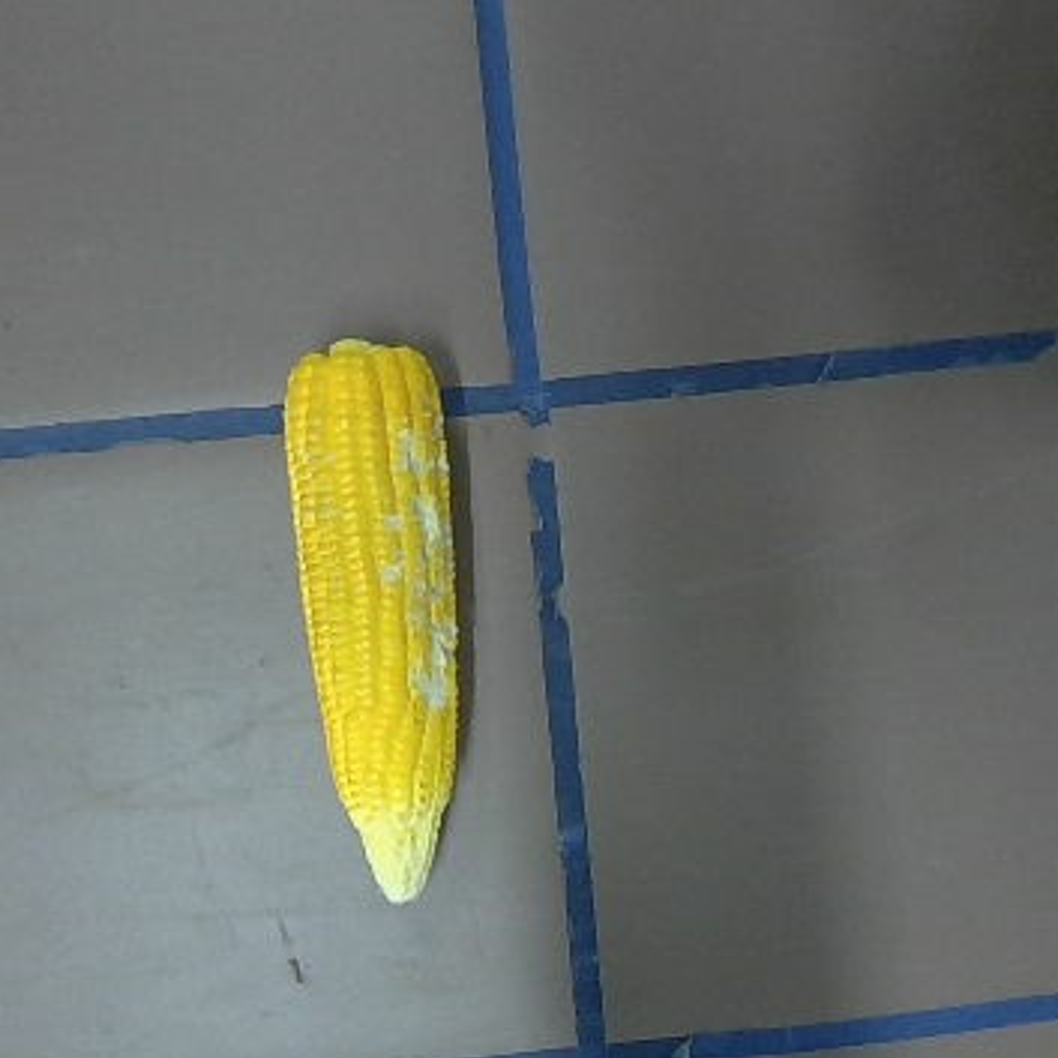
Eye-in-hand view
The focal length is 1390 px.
Q1. In the real world, how wide is the corn?
A1. About 4.9cm.

Q2. Before I go further, how long is the corn?
A2. About 18.7cm.

Q3. Estimate depth: the corn.
A3. About 43.9cm.

